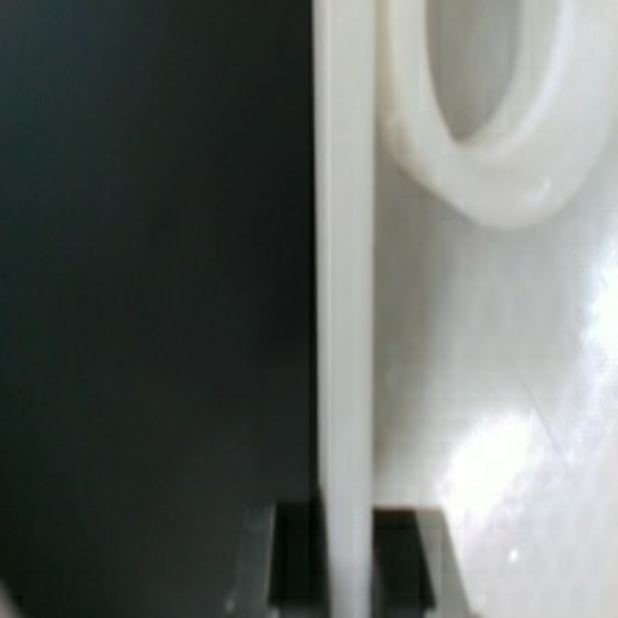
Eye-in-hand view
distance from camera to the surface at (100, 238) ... 9.7 cm
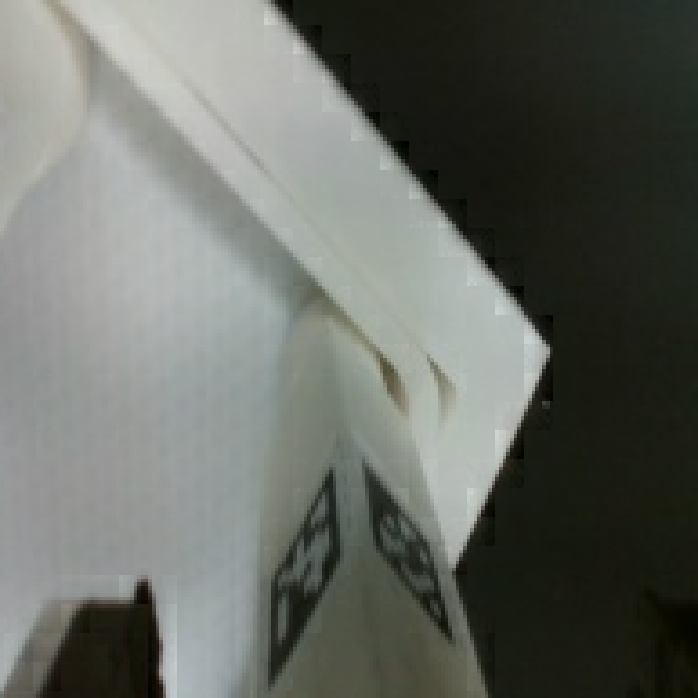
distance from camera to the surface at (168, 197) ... 17.5 cm
